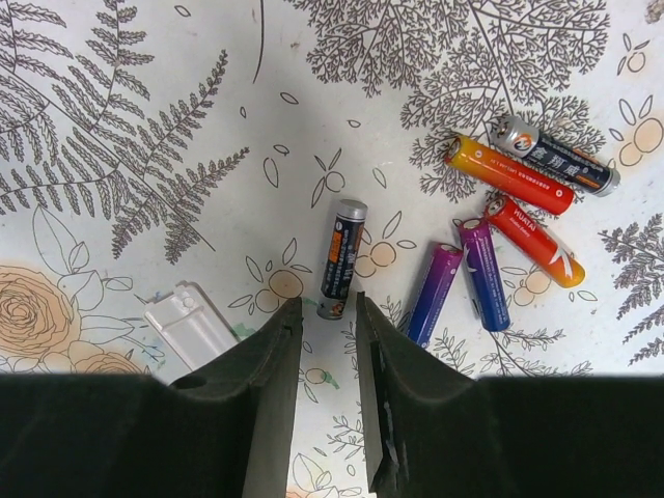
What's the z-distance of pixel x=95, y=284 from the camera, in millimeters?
Around 145 mm.

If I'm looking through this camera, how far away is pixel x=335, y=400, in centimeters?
17.1 cm.

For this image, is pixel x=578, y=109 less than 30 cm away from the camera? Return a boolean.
True

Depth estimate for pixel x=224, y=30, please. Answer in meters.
0.116 m, roughly.

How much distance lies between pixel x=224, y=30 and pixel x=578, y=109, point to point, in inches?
Around 4.4 in.

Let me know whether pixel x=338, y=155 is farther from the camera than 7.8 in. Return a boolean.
False

